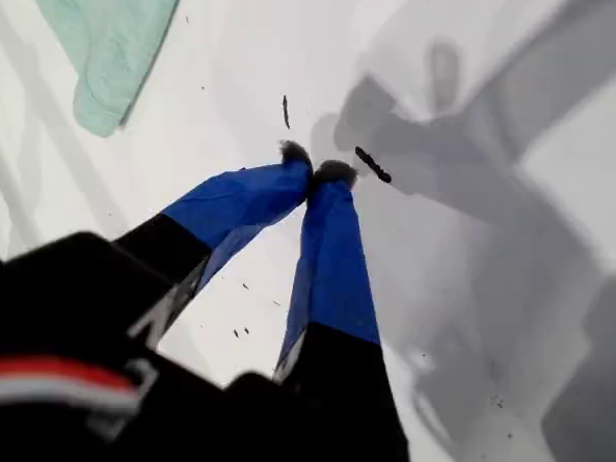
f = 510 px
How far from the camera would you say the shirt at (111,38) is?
The shirt at (111,38) sits about 9.5 in away.

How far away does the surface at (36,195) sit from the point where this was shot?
Estimated at 16.5 in.

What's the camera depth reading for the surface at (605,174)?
4.7 in.

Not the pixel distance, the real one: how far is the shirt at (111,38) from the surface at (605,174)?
The distance is about 8.5 in.

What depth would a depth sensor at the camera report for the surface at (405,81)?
Maybe 5.8 in.

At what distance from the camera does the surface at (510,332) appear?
About 5.9 in from the camera.

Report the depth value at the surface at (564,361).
The surface at (564,361) sits about 5.6 in away.

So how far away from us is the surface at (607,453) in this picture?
Approximately 5.6 in.

